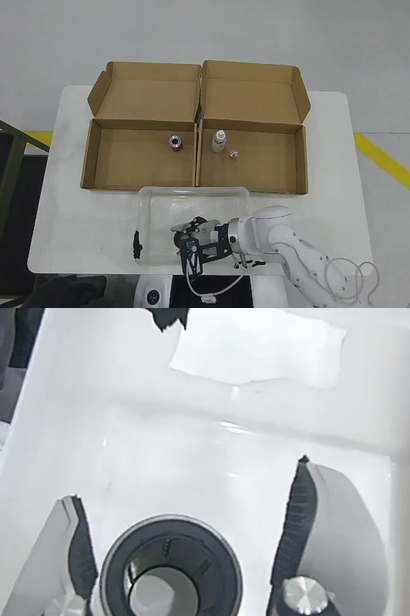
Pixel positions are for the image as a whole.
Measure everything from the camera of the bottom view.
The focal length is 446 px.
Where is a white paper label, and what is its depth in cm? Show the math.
Position in the image: (263, 346)
Opposite edges: (186, 329), (340, 365)
Size in pixels = sqrt((340 - 186)^2 + (365 - 329)^2) = 158 px
True size ≈ 7.1 cm
Depth = focal length * true size / size in pixels = 446 * 7.1 / 158 = 20.0 cm
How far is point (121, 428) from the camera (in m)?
0.25
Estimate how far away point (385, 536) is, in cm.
24.9
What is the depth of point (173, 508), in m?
0.24
